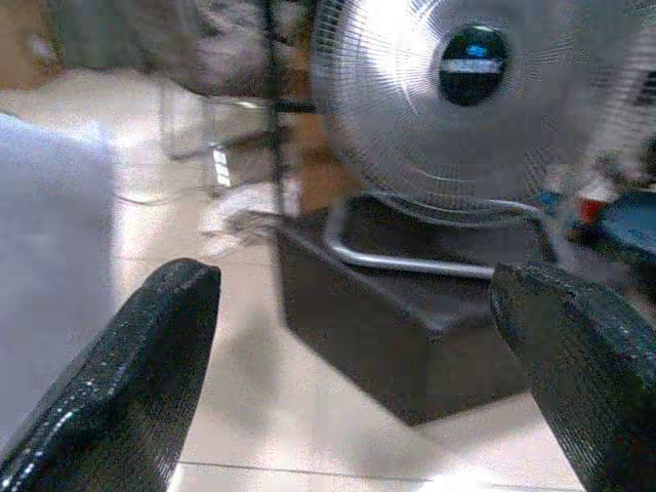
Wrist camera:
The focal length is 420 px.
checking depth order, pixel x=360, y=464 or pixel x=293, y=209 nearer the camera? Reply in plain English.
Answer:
Looking at pixel x=360, y=464 and pixel x=293, y=209, what sits nearer the lens is pixel x=360, y=464.
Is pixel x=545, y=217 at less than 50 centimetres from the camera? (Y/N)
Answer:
N
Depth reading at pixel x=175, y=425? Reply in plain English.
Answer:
The depth of pixel x=175, y=425 is 7.5 centimetres.
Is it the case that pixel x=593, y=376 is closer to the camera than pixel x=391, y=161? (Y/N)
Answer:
Y
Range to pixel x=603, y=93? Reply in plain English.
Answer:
The depth of pixel x=603, y=93 is 52.0 centimetres.
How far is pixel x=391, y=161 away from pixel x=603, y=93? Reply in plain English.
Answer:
The direct distance between pixel x=391, y=161 and pixel x=603, y=93 works out to 27.7 centimetres.
